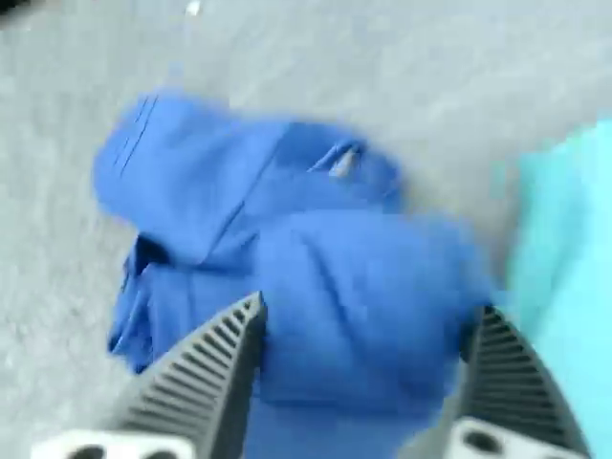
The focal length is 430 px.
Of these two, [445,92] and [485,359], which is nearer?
[485,359]

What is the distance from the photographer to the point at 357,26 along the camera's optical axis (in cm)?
26.7

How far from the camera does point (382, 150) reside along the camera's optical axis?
266mm

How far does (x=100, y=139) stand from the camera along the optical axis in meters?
0.247

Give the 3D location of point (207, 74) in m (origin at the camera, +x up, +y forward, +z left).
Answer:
(0.090, 0.256, 0.053)

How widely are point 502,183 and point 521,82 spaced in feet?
0.217

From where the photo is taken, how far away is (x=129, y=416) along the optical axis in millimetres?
80

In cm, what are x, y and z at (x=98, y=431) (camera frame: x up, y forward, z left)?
(-3.5, 7.4, 3.4)

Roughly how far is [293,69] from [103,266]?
157mm

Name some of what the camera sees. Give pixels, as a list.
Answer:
- crumpled blue shirt (306, 258)

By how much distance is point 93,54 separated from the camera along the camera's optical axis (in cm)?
24.9

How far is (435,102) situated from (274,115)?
0.330 ft

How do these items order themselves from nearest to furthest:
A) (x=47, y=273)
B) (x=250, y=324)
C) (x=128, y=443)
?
(x=128, y=443), (x=250, y=324), (x=47, y=273)

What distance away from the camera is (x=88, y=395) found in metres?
0.239

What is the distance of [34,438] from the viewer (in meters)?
0.237

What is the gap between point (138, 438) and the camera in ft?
0.240

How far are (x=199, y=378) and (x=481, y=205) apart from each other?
230 mm

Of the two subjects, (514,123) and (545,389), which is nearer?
(545,389)
